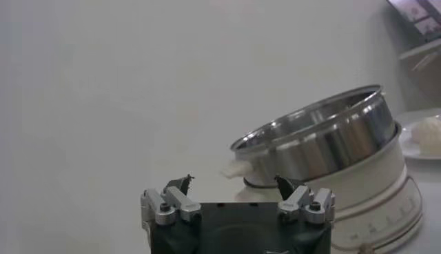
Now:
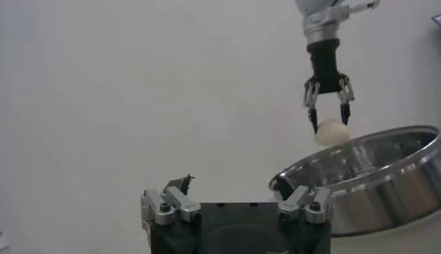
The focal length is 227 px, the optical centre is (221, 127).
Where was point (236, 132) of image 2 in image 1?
[200, 102]
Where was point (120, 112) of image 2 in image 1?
[74, 79]
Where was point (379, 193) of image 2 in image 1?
[327, 141]
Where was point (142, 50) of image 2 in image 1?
[97, 11]
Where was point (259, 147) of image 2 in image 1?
[224, 116]
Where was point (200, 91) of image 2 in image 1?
[163, 59]
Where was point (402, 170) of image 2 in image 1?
[347, 119]
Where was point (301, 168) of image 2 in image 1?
[263, 133]
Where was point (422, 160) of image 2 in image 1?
[364, 110]
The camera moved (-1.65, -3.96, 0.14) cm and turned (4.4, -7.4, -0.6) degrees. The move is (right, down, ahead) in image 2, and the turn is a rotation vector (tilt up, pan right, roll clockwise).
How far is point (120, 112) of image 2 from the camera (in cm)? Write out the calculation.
In image 1: (74, 79)
Lens distortion: small
With the camera's turn undone = (74, 79) rotated by (-4.4, 7.4, 0.6) degrees = (114, 98)
Parallax in y = 98 - 112 = -14 px
Pixels from centre = 98 - 127 = -29 px
Depth = (focal length × move down - pixels from centre × move ahead) / parallax = (227 × (-3.96) - (-29) × 0.14) / (-14) = (-898.92 - (-4.06)) / (-14) = -894.86 / (-14) = 63.9 cm
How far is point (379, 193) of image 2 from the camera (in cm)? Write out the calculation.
In image 1: (327, 141)
Lens distortion: small
With the camera's turn undone = (327, 141) rotated by (-4.4, 7.4, 0.6) degrees = (366, 162)
Parallax in y = 162 - 193 = -31 px
Pixels from centre = 162 - 127 = 35 px
Depth = (focal length × move down - pixels from centre × move ahead) / parallax = (227 × (-3.96) - 35 × 0.14) / (-31) = (-898.92 - 4.9) / (-31) = -903.82 / (-31) = 29.2 cm
